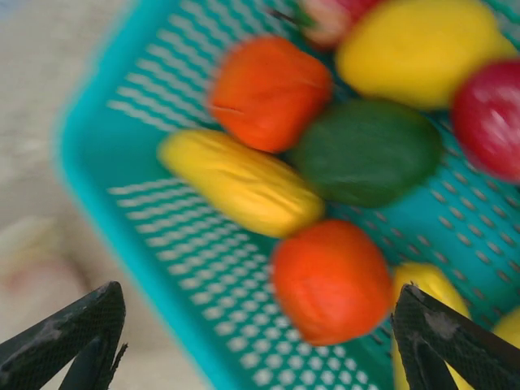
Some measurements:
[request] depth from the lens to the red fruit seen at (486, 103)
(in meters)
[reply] 0.156m
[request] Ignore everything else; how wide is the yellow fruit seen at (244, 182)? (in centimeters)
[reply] 4.8cm
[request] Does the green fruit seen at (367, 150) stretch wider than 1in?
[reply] yes
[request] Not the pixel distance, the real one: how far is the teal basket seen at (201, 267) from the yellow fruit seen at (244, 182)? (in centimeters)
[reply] 6.0cm
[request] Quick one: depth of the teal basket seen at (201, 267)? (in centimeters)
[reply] 19.7cm
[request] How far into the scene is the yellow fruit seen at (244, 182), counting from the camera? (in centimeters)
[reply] 20.7cm
